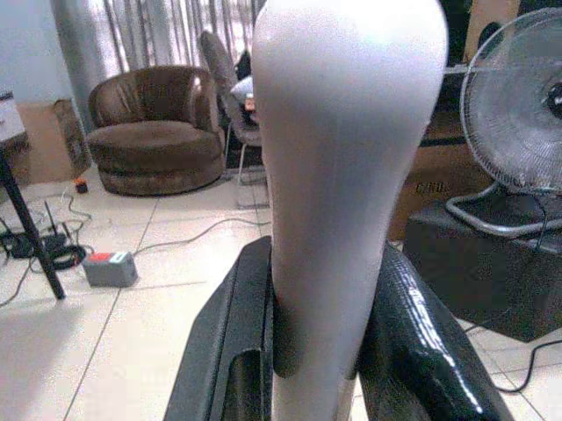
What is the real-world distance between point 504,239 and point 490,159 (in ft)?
0.66

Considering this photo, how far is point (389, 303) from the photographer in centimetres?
6.3

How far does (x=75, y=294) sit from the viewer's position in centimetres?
116.1

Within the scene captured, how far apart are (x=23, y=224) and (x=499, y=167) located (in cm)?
127.9

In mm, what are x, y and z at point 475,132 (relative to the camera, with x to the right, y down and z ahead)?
(453, -181, 830)

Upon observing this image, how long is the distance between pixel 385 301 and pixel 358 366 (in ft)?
0.06

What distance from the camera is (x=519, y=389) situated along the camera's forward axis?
0.81 meters

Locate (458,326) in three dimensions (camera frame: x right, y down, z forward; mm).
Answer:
(37, 25, 75)

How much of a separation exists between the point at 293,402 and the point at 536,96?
96.7 cm

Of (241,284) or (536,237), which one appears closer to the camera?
(241,284)

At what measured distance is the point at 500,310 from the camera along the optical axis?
92.9 centimetres

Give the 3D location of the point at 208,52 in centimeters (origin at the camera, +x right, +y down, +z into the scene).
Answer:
(-30.4, -63.7, 142.6)

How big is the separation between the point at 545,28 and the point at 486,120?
0.793 feet

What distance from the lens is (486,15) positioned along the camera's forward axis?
1051mm

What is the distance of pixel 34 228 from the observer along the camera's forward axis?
3.379 feet

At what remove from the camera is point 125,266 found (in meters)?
1.17

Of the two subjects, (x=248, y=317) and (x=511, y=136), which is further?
(x=511, y=136)

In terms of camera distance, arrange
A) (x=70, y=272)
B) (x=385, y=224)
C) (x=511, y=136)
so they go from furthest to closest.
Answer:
(x=70, y=272) → (x=511, y=136) → (x=385, y=224)

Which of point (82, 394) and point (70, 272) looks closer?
point (82, 394)

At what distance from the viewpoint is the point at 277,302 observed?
0.225ft

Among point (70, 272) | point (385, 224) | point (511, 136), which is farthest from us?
point (70, 272)

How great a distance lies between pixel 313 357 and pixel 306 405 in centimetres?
1.8

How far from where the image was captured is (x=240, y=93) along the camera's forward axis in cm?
146.6
